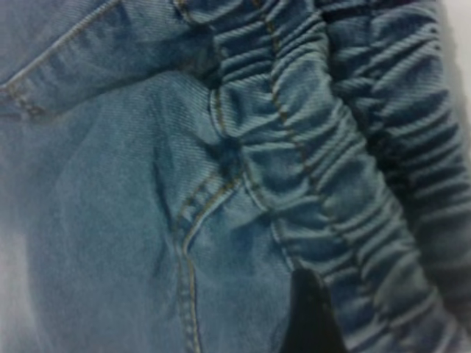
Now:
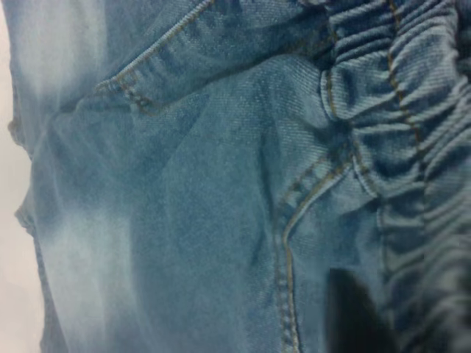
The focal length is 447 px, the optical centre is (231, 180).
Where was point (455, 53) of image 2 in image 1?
[329, 78]
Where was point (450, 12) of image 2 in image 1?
[321, 37]
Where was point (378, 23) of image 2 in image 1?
[258, 45]
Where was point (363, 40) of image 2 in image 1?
[246, 61]
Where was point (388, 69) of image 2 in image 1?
[271, 91]
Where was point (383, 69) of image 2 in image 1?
[267, 91]
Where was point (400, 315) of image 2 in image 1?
on the gripper
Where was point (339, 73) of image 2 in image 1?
[227, 93]
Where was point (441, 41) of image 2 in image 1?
[315, 67]
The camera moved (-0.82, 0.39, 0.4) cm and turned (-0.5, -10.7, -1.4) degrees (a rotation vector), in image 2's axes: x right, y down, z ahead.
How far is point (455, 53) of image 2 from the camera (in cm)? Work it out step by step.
Match in image 1: (329, 78)
Lens distortion: small
Corrected for the turn = (329, 78) rotated by (0.5, 10.7, 1.4) degrees = (424, 71)
Shift in x = 424 − 455 = -31 px
Pixels from centre = 424 − 231 = 193 px
Depth = (focal length × move right − pixels from centre × move ahead) / shift = (447 × (-0.82) − 193 × 0.4) / (-31) = (-366.54 − 77.2) / (-31) = -443.74 / (-31) = 14.3 cm
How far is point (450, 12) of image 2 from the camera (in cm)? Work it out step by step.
Match in image 1: (321, 37)
Lens distortion: small
Corrected for the turn = (321, 37) rotated by (0.5, 10.7, 1.4) degrees = (417, 28)
Shift in x = 417 − 450 = -33 px
Pixels from centre = 417 − 231 = 186 px
Depth = (focal length × move right − pixels from centre × move ahead) / shift = (447 × (-0.82) − 186 × 0.4) / (-33) = (-366.54 − 74.4) / (-33) = -440.94 / (-33) = 13.4 cm
